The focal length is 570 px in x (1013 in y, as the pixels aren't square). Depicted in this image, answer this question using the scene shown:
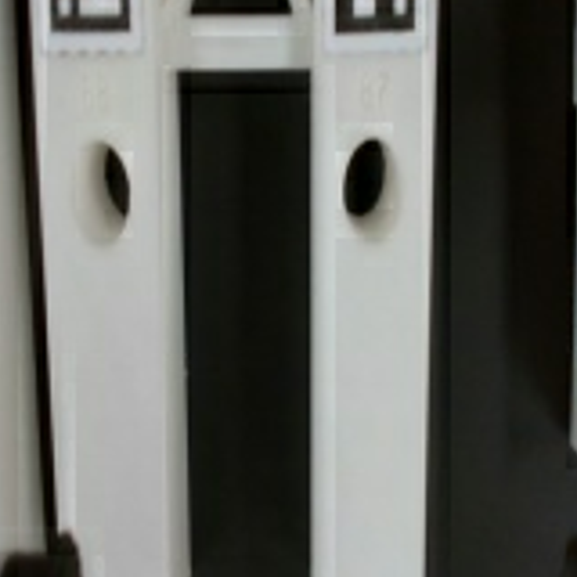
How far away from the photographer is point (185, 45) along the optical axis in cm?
14.9

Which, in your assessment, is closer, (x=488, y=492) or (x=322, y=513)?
(x=322, y=513)

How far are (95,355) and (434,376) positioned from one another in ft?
0.34

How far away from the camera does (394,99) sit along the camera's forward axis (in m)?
0.14

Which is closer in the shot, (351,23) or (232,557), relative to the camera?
(351,23)

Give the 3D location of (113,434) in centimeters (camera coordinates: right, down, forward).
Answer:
(-4.6, 2.2, 15.1)

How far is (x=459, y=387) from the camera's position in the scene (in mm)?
181

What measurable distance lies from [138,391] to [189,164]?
0.145ft

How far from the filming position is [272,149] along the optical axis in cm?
17.2

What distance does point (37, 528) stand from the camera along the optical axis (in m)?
0.18

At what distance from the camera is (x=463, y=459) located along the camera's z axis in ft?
0.60

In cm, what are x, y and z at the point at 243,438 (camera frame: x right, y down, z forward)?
(-1.4, 2.7, 18.3)

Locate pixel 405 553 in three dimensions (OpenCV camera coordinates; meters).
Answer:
(0.032, 0.040, 0.155)

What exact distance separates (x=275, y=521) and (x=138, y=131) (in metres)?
0.09

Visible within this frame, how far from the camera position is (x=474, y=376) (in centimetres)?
18.1

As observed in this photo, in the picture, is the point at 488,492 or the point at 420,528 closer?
the point at 420,528

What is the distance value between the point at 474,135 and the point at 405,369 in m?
0.05

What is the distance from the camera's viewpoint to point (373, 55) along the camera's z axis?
14.1cm

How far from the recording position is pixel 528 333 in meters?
0.18

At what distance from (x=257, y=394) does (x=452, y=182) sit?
0.232 feet

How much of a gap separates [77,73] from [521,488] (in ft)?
0.49
